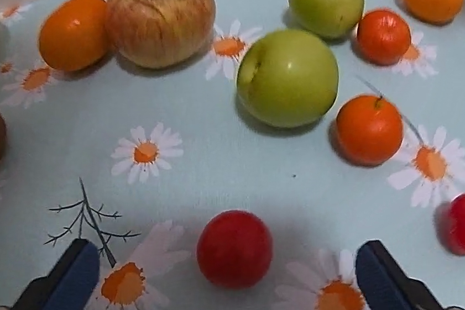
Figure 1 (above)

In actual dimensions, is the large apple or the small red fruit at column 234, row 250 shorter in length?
The small red fruit.
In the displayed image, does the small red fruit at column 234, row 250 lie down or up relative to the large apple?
Down.
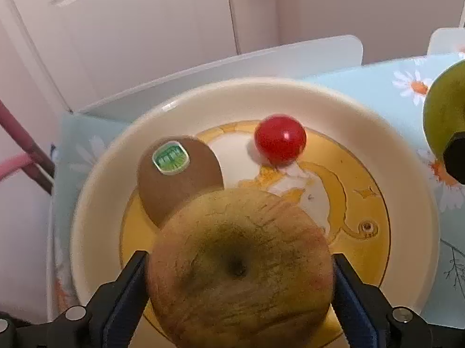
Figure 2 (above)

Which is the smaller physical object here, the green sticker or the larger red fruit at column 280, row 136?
The green sticker.
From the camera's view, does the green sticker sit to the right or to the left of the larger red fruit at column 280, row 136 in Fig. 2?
Left.
